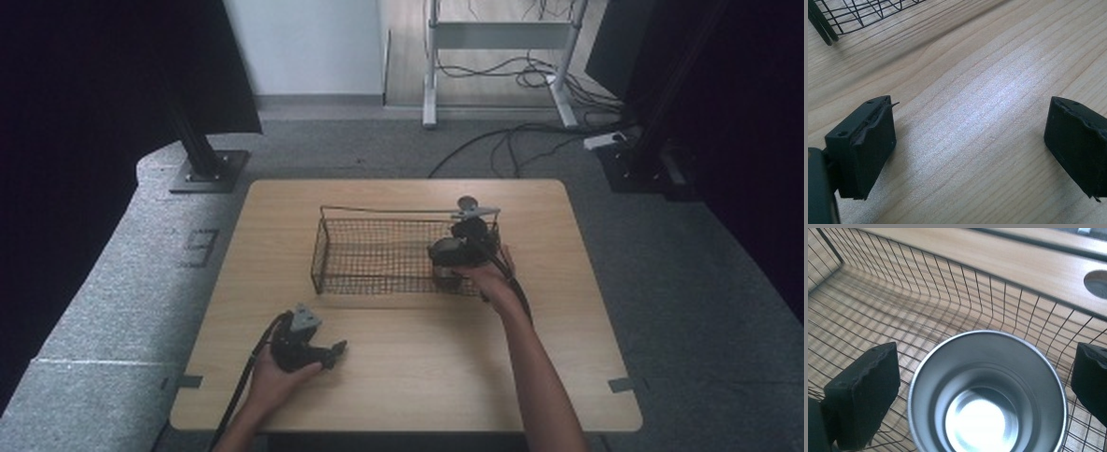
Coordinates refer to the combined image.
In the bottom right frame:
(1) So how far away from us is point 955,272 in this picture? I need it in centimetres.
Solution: 27
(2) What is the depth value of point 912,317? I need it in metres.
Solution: 0.24
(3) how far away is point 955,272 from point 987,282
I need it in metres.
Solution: 0.05
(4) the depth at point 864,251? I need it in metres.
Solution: 0.31
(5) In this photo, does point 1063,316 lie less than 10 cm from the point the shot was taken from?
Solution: no
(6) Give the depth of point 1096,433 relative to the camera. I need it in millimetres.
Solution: 159
